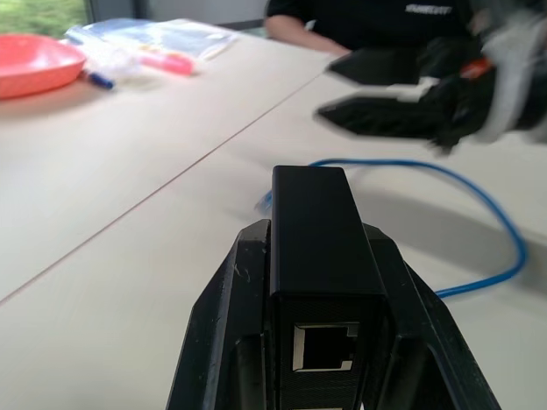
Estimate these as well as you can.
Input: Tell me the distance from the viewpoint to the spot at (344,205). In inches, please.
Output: The camera is 3.0 in from the spot at (344,205).
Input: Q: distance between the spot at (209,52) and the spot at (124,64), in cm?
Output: 15.5 cm
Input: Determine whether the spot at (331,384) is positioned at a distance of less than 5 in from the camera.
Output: yes
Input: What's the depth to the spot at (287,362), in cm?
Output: The depth is 6.3 cm.
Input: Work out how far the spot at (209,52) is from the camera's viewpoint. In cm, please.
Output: Roughly 52.4 cm from the viewpoint.
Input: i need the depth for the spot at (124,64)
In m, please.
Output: Estimated at 0.409 m.
